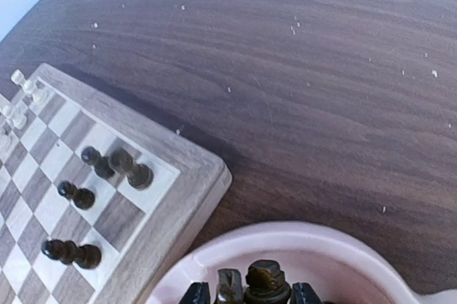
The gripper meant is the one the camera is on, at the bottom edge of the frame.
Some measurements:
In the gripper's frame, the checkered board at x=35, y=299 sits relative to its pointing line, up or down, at 0.069 metres down.
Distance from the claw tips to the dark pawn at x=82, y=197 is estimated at 0.130 metres.
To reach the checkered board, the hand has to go left.
